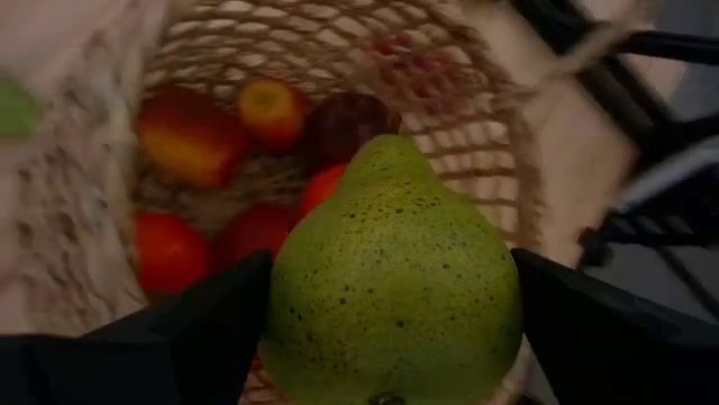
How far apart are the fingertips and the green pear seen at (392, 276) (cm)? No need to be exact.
3 cm away.

